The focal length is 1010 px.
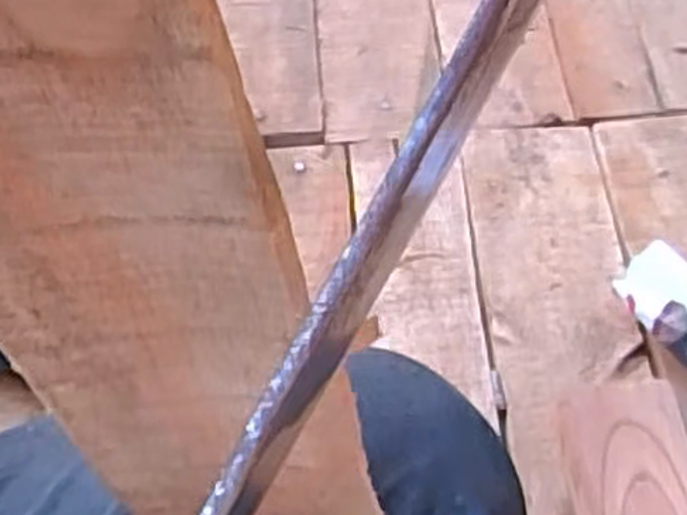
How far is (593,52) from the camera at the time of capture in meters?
0.721

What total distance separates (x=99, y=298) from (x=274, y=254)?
0.044 meters

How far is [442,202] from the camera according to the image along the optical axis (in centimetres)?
65.2

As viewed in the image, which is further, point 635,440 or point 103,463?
point 635,440

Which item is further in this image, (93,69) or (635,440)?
(635,440)

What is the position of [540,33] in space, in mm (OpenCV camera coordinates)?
(144, -163, 729)

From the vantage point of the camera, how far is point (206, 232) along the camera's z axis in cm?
20.2

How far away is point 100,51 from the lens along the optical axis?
165 millimetres

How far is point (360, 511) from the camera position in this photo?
0.929 feet

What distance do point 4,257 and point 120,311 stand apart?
1.10 inches

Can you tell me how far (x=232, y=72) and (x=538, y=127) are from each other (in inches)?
21.35

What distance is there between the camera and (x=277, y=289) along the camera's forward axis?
0.212 metres

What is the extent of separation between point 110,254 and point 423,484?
0.454 ft

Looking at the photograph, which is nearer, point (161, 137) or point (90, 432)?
point (161, 137)

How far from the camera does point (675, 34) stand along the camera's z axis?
28.54 inches

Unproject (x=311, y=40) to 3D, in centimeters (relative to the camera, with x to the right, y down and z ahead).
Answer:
(-2.3, -15.8, 73.6)

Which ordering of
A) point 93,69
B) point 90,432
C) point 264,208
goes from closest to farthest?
1. point 93,69
2. point 264,208
3. point 90,432

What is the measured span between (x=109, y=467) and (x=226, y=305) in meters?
0.080

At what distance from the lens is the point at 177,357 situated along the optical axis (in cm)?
23.8

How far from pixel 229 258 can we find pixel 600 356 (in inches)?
16.73

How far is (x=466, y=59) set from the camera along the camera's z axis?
0.193 metres

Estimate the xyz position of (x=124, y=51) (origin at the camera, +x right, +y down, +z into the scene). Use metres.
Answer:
(-0.035, -0.033, 0.164)

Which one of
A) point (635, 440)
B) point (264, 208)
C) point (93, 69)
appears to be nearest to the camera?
point (93, 69)
